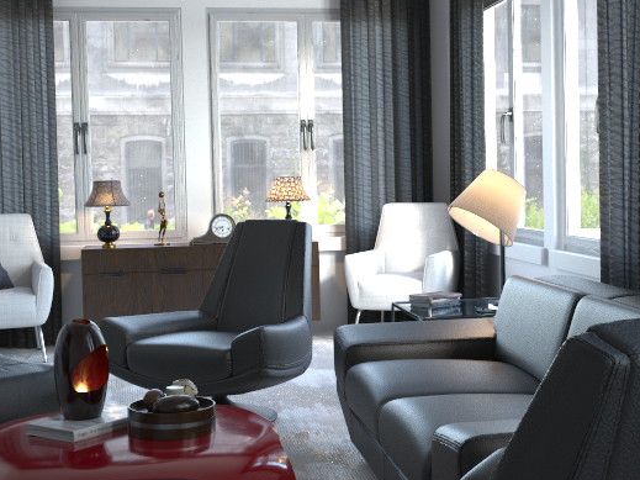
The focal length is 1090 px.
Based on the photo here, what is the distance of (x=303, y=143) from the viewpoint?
7.02m

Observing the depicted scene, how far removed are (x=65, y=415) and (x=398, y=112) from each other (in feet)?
14.0

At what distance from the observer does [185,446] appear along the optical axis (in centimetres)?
294

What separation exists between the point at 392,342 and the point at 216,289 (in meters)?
1.18

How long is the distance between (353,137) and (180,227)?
4.07 ft

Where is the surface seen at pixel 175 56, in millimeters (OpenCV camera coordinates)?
(-909, -1161, 6935)

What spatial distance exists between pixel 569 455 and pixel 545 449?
0.03m

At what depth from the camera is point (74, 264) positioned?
693cm

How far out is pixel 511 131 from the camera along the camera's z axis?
6213 mm

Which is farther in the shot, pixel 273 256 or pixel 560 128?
pixel 560 128

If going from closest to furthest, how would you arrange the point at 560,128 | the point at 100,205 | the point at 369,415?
the point at 369,415, the point at 560,128, the point at 100,205

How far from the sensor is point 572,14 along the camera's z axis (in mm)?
5276

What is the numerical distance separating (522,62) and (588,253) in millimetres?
1412

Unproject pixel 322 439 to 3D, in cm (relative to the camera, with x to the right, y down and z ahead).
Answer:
(1, 76, 420)

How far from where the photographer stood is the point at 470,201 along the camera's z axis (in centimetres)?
455

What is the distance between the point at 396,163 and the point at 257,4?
1353 mm

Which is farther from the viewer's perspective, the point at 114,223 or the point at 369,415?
the point at 114,223

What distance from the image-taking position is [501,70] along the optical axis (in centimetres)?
645

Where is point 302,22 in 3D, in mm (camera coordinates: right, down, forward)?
(-110, -1399, 7033)

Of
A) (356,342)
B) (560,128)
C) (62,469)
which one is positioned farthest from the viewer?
(560,128)

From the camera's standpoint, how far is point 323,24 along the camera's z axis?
708 centimetres

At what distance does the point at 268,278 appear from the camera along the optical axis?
4.78m
